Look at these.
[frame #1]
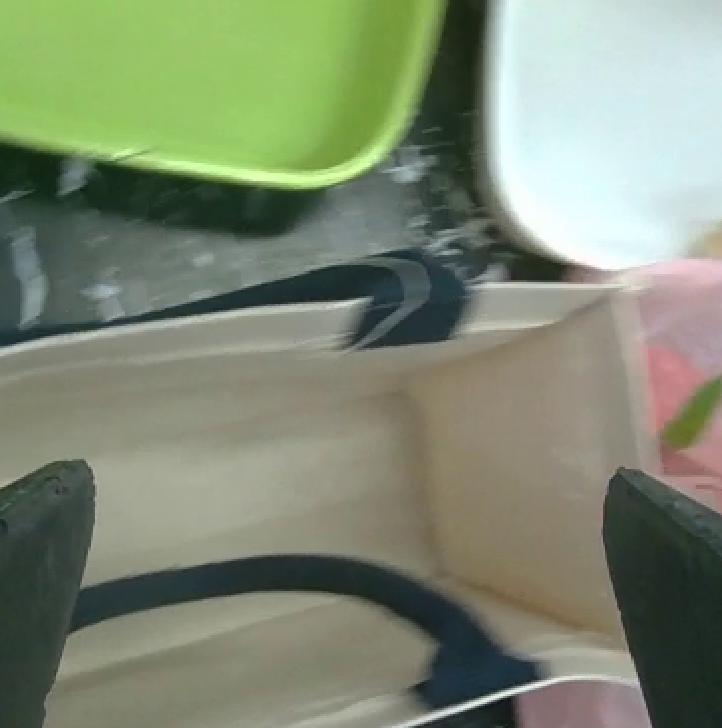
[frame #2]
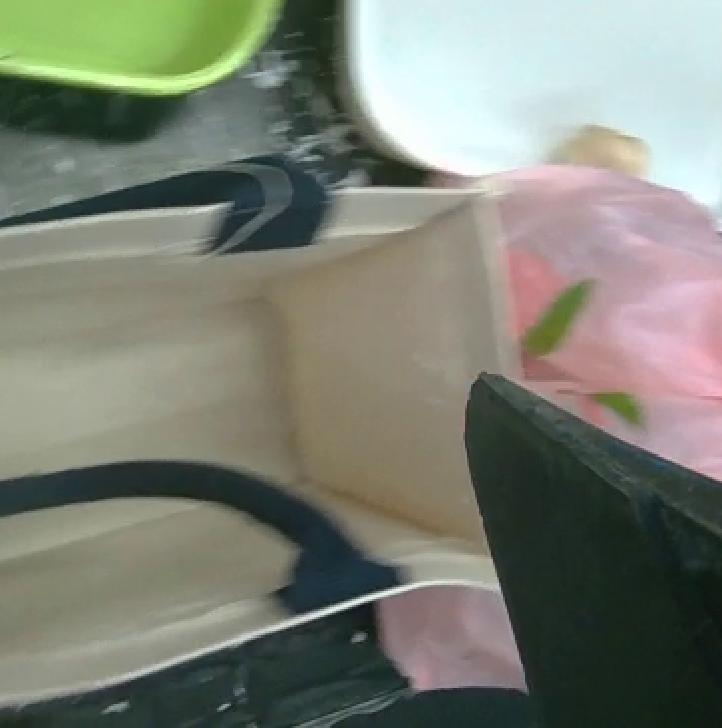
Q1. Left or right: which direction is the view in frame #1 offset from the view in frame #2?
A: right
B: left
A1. B

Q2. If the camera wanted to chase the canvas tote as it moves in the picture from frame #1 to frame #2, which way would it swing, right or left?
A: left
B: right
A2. A

